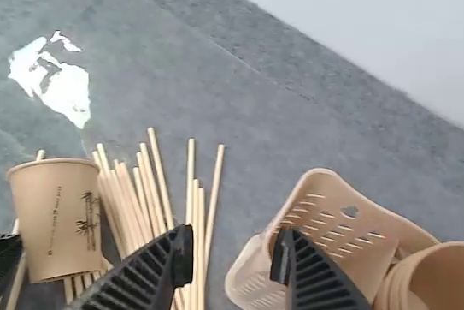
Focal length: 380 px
Q: How long would the tan paper cup located at <55, 191> be if I held it up to a ruler? Reply in plain English.
A: Measured along its longest side, the tan paper cup located at <55, 191> is about 3.6 inches.
